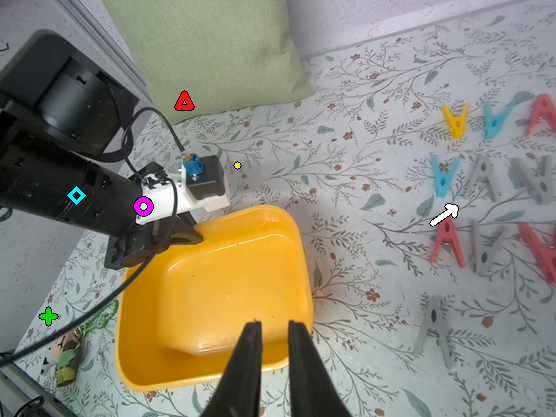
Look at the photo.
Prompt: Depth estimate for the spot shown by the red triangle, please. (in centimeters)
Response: Approximately 53.4 centimetres.

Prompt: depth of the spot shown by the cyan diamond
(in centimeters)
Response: Approximately 19.2 centimetres.

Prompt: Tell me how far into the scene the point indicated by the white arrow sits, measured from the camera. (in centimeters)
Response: Approximately 28.4 centimetres.

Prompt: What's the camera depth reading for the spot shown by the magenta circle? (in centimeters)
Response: Approximately 23.7 centimetres.

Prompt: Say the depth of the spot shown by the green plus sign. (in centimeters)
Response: Approximately 47.7 centimetres.

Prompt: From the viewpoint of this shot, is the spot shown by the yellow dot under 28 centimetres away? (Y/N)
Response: N.

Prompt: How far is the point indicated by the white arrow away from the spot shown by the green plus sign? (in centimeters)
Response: Approximately 74.5 centimetres.

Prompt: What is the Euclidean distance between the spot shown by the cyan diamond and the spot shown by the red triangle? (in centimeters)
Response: Approximately 41.3 centimetres.

